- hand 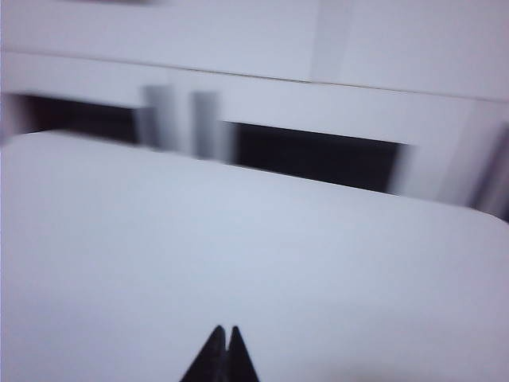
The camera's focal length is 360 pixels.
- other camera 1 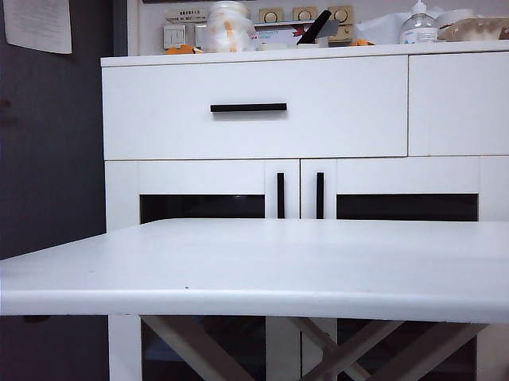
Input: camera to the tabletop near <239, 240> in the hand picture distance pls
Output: about 15.2 inches
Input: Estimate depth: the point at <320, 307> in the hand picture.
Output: about 12.5 inches
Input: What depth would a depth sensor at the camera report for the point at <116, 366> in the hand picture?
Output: about 10.6 inches
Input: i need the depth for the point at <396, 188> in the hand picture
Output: about 20.5 inches
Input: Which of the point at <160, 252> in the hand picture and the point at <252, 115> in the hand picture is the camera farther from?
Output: the point at <252, 115> in the hand picture
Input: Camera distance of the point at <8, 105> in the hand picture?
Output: about 25.0 inches
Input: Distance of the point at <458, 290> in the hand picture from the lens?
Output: about 13.2 inches
